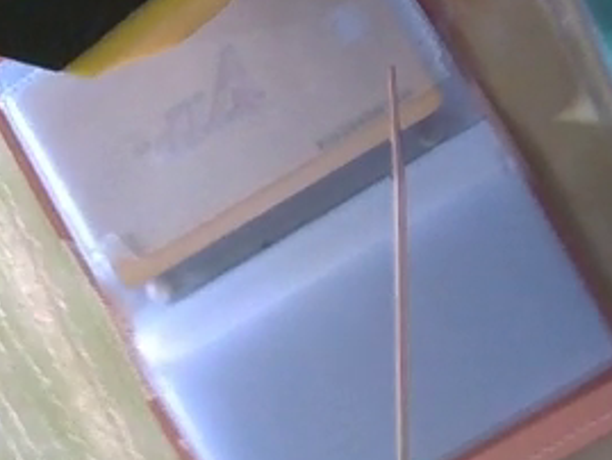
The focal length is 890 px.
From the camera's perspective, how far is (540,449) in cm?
20.1

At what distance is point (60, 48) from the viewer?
0.137 m

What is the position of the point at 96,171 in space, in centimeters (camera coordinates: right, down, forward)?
(-4.8, -1.4, 21.1)

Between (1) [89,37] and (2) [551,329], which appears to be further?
(2) [551,329]

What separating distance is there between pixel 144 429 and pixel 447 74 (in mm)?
112

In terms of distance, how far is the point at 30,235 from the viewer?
22.5 cm

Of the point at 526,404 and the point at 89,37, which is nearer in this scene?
the point at 89,37

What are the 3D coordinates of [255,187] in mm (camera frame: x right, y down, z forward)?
(-11, -10, 204)

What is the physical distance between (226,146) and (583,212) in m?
0.085

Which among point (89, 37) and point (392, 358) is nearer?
point (89, 37)

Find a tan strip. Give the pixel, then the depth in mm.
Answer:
(301,178), 202 mm

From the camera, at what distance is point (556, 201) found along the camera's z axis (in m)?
0.205

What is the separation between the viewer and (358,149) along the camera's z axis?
7.86 inches

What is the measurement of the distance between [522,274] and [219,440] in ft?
0.255

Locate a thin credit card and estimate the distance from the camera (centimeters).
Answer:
(397,281), 19.8 centimeters

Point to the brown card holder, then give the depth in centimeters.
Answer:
(506,304), 19.6 centimeters

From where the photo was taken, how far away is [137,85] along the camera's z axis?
0.208 metres

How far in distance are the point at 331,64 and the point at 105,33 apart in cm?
7.2

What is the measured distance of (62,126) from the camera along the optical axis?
212 mm

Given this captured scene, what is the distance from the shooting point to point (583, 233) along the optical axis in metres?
0.205
